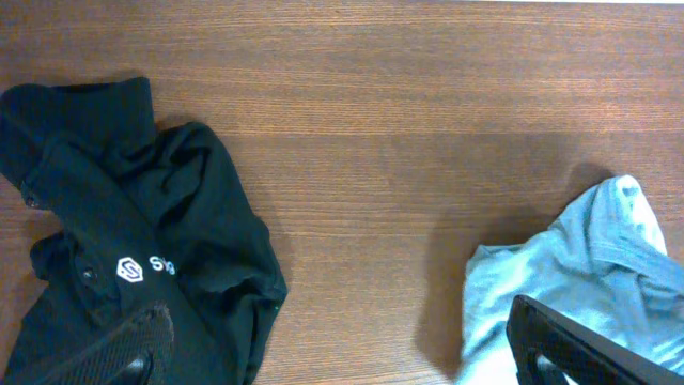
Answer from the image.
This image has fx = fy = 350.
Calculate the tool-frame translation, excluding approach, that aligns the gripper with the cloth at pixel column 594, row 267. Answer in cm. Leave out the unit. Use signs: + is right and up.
+24.4, -13.9
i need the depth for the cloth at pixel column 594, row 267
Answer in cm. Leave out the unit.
33.2
